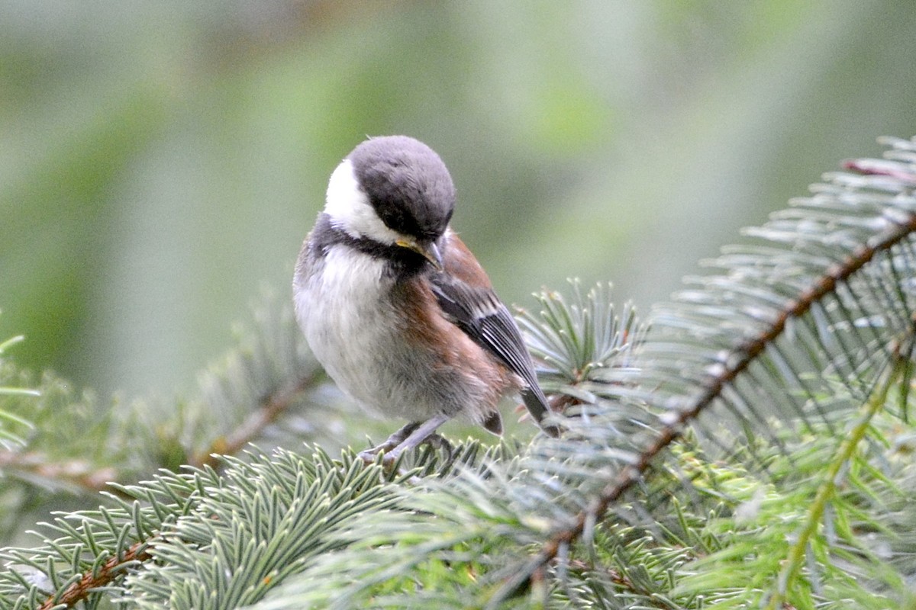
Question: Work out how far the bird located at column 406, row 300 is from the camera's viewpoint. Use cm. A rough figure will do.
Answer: The camera is 35 cm from the bird located at column 406, row 300.

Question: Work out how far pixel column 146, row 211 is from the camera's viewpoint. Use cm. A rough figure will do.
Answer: The camera is 41 cm from pixel column 146, row 211.

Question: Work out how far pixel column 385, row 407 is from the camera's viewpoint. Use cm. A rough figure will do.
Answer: The camera is 35 cm from pixel column 385, row 407.

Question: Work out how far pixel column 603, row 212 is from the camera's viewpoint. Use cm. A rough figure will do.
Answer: The camera is 44 cm from pixel column 603, row 212.

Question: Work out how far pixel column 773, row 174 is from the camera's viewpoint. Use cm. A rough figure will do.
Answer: The camera is 37 cm from pixel column 773, row 174.

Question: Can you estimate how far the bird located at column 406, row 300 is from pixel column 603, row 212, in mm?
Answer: About 110 mm, straight-line.

